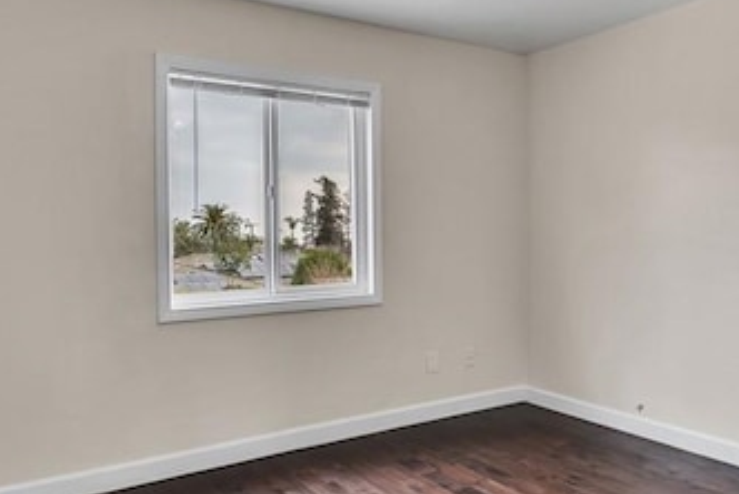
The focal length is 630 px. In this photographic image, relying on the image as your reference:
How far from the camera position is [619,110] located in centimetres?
372

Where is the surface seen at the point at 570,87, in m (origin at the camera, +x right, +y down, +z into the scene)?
(1.28, -1.01, 4.03)

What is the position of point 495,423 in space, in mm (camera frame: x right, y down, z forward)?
(767, 1079, 3870)

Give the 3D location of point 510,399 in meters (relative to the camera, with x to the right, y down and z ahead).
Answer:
(0.95, 1.03, 4.28)

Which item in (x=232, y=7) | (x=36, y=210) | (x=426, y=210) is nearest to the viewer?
(x=36, y=210)

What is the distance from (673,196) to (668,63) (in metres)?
0.73

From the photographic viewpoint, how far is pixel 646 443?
350 centimetres

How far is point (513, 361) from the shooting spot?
431 cm

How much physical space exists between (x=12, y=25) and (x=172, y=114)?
0.75 m

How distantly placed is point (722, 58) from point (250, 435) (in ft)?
10.1

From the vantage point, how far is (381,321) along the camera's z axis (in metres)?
3.74

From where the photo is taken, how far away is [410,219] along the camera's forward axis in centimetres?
385

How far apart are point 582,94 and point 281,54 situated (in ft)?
6.22

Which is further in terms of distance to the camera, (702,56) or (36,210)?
(702,56)

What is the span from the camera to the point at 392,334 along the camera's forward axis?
3775 millimetres

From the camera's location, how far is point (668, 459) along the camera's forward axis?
3.26m

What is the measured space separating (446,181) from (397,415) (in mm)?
1467

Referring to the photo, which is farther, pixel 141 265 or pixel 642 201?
pixel 642 201

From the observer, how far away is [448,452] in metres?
3.38

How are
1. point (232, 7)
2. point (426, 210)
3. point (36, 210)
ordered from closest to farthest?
point (36, 210) < point (232, 7) < point (426, 210)

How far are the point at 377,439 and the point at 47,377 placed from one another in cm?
176

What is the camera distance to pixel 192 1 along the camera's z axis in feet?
10.2

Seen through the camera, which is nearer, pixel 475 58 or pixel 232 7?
pixel 232 7
